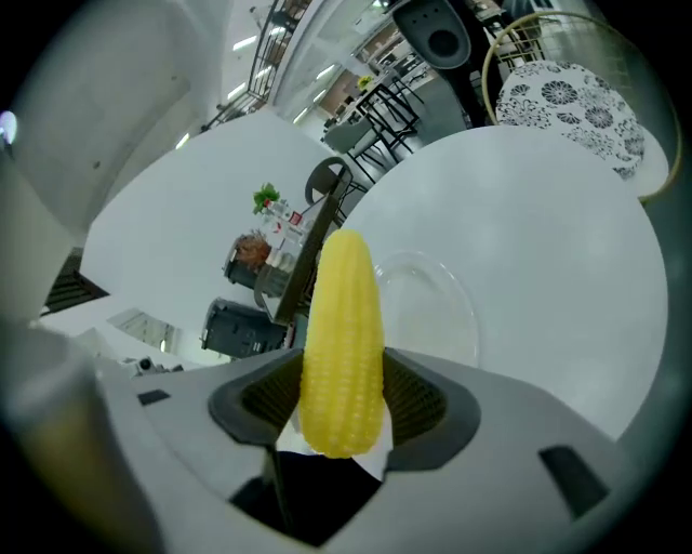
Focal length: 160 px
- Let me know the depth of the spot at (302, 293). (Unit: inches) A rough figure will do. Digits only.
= 27
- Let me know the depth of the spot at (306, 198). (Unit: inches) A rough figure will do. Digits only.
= 65
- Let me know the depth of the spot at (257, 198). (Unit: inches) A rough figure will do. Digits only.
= 33
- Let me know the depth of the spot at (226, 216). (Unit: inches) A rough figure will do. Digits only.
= 80
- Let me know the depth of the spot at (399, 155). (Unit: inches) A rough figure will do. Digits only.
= 66
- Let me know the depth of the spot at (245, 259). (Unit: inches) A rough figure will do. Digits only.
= 33
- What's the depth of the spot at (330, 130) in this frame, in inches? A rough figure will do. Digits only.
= 47
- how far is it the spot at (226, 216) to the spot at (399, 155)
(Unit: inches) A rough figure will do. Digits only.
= 99
